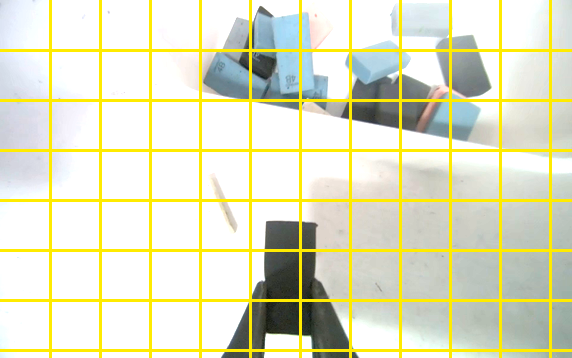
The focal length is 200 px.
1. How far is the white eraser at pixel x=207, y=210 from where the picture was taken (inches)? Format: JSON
{"value_in": 5.6}
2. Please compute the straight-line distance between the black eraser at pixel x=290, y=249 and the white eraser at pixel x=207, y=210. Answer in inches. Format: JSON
{"value_in": 3.1}
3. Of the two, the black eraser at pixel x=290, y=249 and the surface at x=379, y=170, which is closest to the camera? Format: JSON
{"value": "black eraser at pixel x=290, y=249"}
